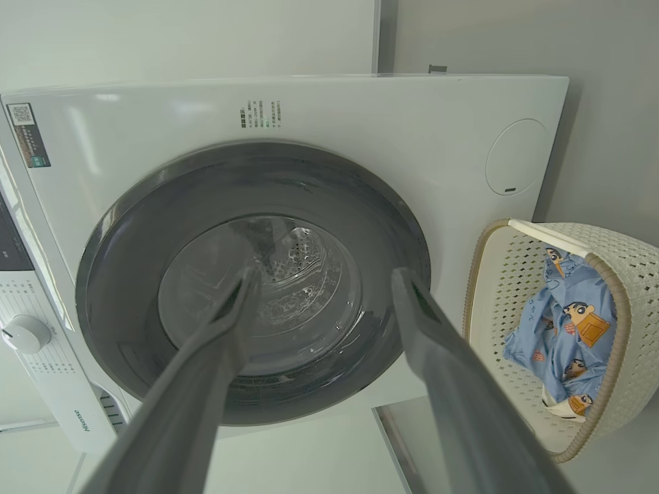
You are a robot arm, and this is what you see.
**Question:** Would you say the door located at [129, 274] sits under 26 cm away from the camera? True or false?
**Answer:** false

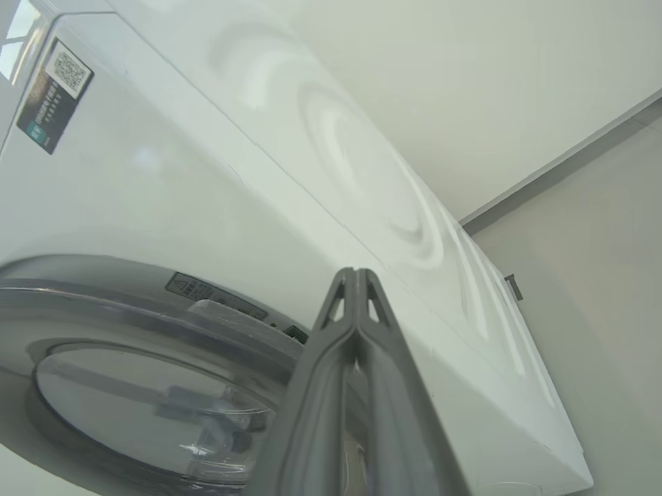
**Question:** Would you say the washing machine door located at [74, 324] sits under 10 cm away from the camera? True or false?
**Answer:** false

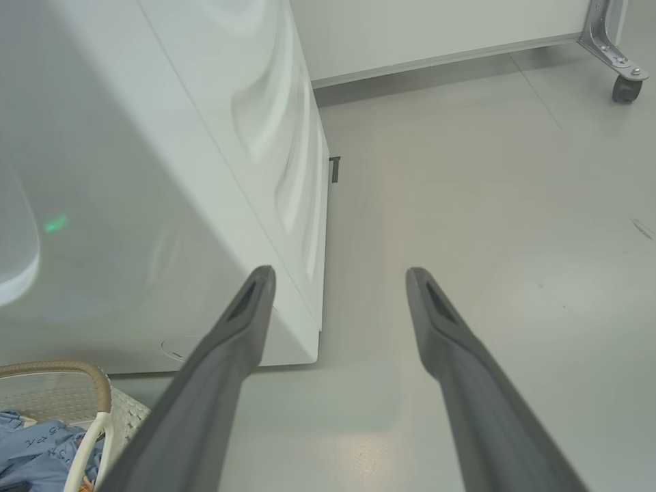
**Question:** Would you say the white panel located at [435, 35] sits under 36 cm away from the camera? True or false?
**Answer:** false

